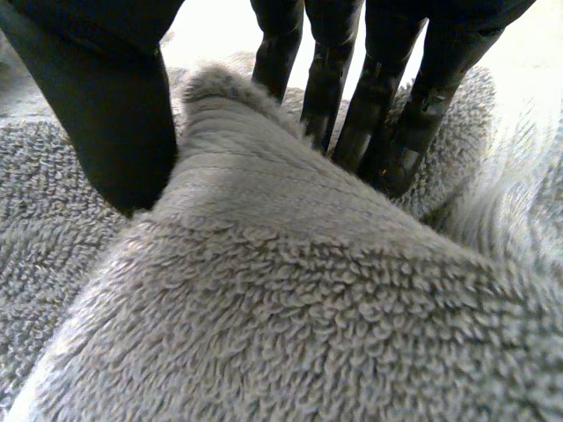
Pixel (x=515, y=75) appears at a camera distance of 53.2 centimeters.
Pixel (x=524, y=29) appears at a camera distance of 56.1 centimeters.
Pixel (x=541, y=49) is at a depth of 55.7 centimeters.
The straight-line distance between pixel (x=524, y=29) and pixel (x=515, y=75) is 9.7 centimeters.
